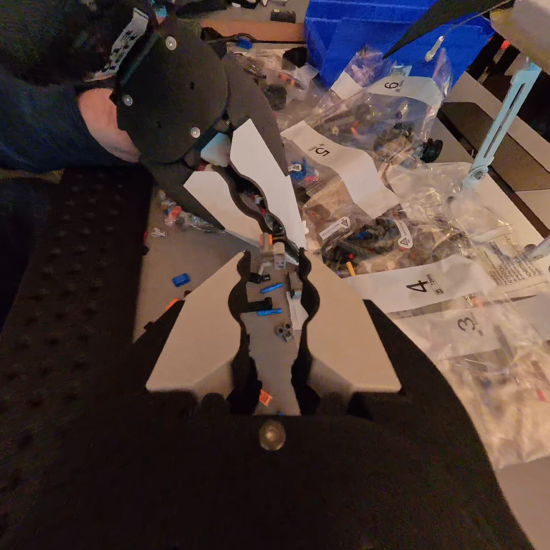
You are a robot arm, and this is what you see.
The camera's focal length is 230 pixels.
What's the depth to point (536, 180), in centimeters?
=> The camera is 36.4 cm from point (536, 180).
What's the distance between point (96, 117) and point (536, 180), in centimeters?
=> Somewhere around 59.6 cm.
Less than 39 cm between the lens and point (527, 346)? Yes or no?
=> yes
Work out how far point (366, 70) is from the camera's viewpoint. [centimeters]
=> Roughly 40.1 cm.
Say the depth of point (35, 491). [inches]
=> That's 5.6 in.
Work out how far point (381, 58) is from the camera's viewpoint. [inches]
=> I'd say 15.6 in.
